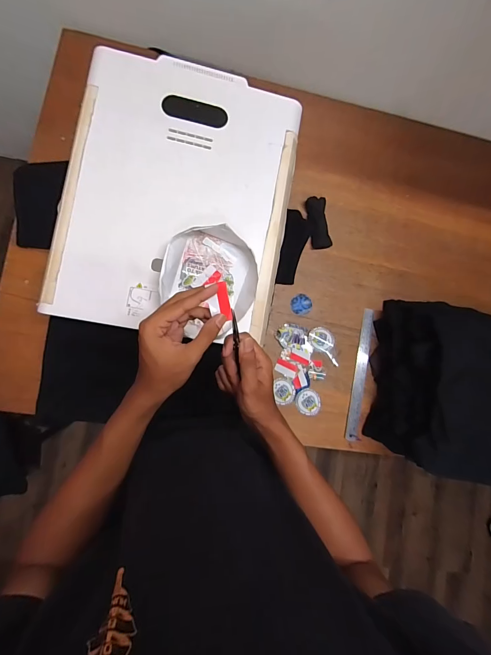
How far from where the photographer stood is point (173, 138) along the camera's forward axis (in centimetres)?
58.6

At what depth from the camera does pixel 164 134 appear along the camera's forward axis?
1.915 feet

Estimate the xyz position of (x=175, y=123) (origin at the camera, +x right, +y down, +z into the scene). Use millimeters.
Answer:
(-132, -384, 590)

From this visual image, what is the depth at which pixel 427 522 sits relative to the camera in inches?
64.41

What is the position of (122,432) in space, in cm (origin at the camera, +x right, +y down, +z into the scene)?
(-14.5, 12.4, 37.0)

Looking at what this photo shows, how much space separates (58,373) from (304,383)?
541mm

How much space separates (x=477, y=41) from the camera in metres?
0.730

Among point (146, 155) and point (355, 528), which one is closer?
point (355, 528)

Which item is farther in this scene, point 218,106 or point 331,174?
point 331,174

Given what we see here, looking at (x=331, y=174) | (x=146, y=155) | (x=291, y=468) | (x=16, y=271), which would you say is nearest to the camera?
(x=291, y=468)

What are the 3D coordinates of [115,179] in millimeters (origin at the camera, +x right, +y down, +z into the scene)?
(-234, -267, 566)

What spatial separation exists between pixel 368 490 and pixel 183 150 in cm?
170.1

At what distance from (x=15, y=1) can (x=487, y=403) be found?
2.444 m

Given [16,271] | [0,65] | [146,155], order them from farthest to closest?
[0,65], [16,271], [146,155]

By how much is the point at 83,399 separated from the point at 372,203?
32.75 inches

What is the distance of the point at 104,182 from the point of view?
56.2cm

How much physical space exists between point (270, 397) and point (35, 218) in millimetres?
655

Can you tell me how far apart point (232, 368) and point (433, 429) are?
46.3 centimetres

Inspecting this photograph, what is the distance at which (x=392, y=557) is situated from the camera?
5.290 feet

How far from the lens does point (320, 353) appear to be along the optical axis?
772 millimetres

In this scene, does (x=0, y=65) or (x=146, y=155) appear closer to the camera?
(x=146, y=155)

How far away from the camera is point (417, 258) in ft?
2.773

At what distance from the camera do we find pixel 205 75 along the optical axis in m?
0.598
